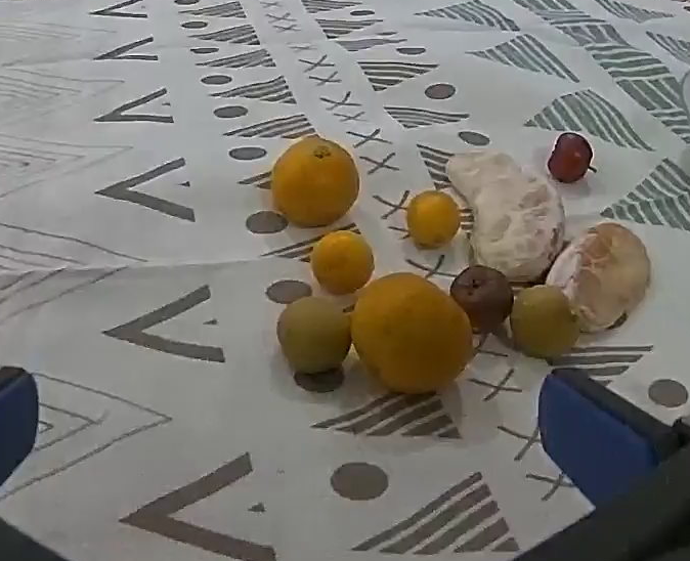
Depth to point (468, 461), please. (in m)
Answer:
0.244
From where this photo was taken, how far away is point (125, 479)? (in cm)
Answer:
22.4
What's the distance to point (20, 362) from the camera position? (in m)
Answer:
0.256
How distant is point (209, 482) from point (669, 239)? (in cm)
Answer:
24.7
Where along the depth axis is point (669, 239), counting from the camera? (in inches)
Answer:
13.8
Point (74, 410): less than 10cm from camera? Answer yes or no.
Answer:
No.
